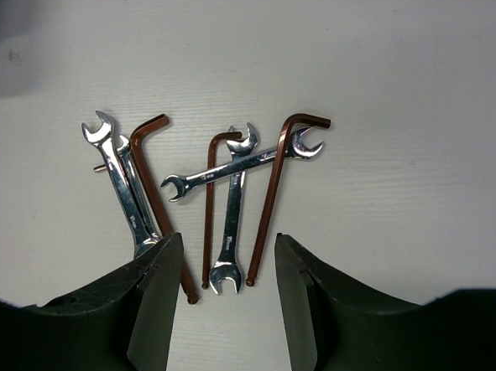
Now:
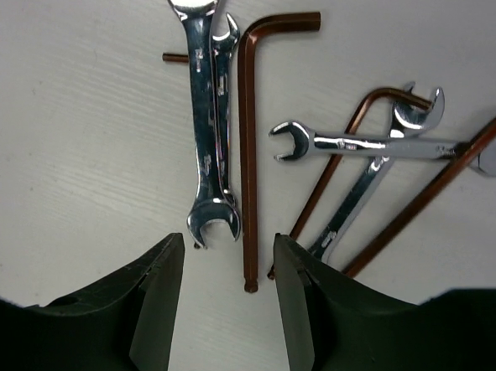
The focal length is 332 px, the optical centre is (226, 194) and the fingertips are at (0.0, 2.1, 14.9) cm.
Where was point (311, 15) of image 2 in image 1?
[160, 116]
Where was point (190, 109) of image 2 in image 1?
[114, 193]
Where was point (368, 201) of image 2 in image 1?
[244, 206]
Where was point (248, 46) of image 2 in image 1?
[133, 145]
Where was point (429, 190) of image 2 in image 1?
[273, 182]
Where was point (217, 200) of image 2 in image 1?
[147, 241]
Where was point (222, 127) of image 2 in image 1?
[138, 195]
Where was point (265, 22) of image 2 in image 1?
[137, 129]
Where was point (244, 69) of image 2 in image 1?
[135, 159]
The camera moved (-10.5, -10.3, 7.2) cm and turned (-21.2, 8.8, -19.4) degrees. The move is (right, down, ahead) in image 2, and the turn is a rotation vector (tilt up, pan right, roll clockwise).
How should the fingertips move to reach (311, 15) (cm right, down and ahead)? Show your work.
In image 1: (160, 116)
Lens distortion: small
Corrected for the turn = (160, 116) rotated by (21.2, -8.8, 19.4) degrees = (148, -72)
Parallax in x = 148 − 311 = -163 px
Pixels from centre = 148 − 226 = -78 px
Depth = (focal length × move right − pixels from centre × move ahead) ÷ parallax = (332 × (-10.5) − (-78) × 7.2) ÷ (-163) = (-3486 − (-561.6)) ÷ (-163) = -2924.4 ÷ (-163) = 17.9 cm
Right of the camera ≈ 4.7 cm
Down from the camera ≈ -9.8 cm
Offset = (right, down, depth) − fingertips = (4.7, -9.8, 17.9) − (0.0, 2.1, 14.9) = (4.7, -11.9, 3.0) cm
Is that point where the fingertips would close? no
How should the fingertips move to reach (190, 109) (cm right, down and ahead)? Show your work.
In image 1: (114, 193)
Lens distortion: small
Corrected for the turn = (114, 193) rotated by (21.2, -8.8, 19.4) degrees = (70, 6)
Parallax in x = 70 − 190 = -120 px
Pixels from centre = 70 − 226 = -156 px
Depth = (focal length × move right − pixels from centre × move ahead) ÷ parallax = (332 × (-10.5) − (-156) × 7.2) ÷ (-120) = (-3486 − (-1123.2)) ÷ (-120) = -2362.8 ÷ (-120) = 19.7 cm
Right of the camera = (x − centre x) × depth ÷ focal length = (190 − 226) × 19.7 ÷ 332 = -2.1 cm
Down from the camera = (y − centre y) × depth ÷ focal length = (109 − 194) × 19.7 ÷ 332 = -5.0 cm
Offset = (right, down, depth) − fingertips = (-2.1, -5.0, 19.7) − (0.0, 2.1, 14.9) = (-2.1, -7.1, 4.8) cm
Is that point where the fingertips would close? no
